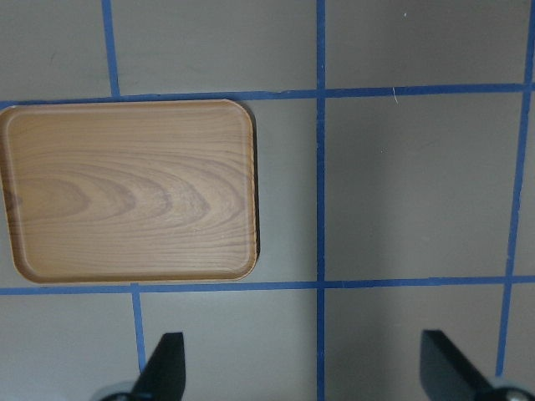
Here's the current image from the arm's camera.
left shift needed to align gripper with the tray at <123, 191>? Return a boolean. True
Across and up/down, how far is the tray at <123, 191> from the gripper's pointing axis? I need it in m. Left by 0.195 meters, then up by 0.036 meters.
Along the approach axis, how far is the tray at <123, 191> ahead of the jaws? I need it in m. About 0.326 meters.
